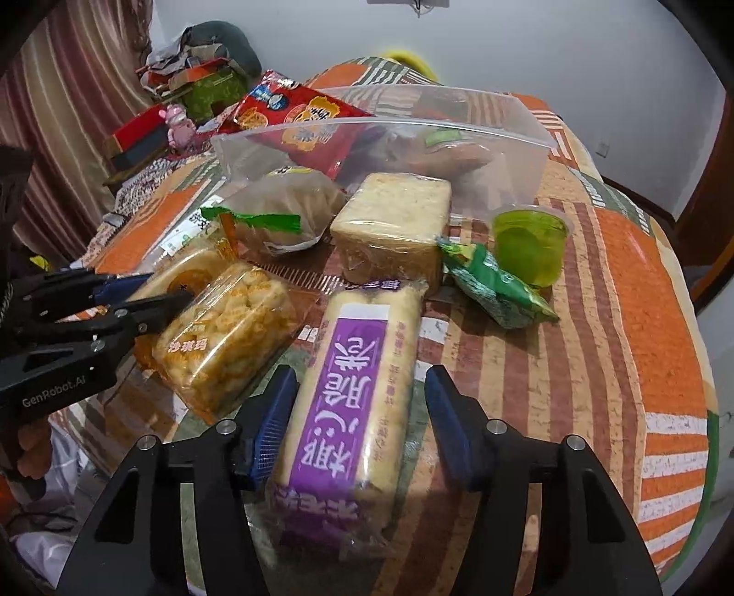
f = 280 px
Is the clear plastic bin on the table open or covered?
Open

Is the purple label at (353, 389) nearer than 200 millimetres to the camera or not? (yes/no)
Yes.

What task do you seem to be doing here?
Sorting packaged snacks, probably into the clear bin

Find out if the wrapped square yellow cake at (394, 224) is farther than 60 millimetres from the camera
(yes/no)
Yes.

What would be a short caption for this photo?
Grippers among packaged snacks on a striped tablecloth

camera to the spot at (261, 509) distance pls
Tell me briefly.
That's 83 millimetres.

